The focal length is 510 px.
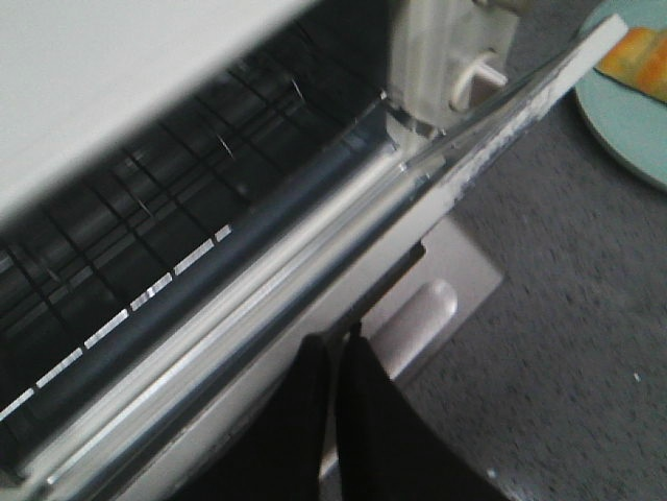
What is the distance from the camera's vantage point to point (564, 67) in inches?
6.45

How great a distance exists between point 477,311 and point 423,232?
0.454ft

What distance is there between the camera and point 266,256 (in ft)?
0.951

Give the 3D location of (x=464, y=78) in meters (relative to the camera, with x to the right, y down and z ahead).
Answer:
(0.063, -0.073, 0.251)

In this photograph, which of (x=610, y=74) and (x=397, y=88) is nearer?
(x=397, y=88)

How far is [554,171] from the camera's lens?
1.090 ft

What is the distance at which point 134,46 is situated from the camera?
0.135 meters

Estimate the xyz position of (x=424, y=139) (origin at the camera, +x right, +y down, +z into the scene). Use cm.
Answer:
(5.1, -5.0, 28.7)

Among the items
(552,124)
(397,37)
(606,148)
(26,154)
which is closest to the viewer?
(26,154)

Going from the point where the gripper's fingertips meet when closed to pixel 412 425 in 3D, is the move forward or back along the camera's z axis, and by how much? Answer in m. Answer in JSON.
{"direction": "back", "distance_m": 0.038}

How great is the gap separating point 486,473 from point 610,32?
209 millimetres

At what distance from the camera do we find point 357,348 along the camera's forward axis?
0.105 meters

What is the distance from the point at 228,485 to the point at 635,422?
271mm

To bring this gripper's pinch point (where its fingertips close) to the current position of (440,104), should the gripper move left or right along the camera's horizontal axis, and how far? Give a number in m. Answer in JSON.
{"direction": "right", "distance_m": 0.054}

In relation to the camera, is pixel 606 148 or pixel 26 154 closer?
pixel 26 154

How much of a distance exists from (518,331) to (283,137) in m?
0.185

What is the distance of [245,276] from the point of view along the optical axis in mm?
285

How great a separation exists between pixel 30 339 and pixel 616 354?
1.052 feet

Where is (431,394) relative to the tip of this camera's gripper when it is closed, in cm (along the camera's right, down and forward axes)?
(5.3, 5.6, 16.3)

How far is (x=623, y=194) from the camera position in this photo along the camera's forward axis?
12.61 inches

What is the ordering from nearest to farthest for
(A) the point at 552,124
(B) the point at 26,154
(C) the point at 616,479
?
(B) the point at 26,154
(C) the point at 616,479
(A) the point at 552,124

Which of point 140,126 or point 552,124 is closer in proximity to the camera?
point 140,126

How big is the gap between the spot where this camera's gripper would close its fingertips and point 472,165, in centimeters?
7.4

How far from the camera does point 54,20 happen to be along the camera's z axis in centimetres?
14.3

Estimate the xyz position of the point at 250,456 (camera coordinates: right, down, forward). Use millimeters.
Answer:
(-11, 30, 68)

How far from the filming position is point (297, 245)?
0.289 m

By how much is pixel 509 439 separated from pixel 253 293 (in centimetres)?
15.3
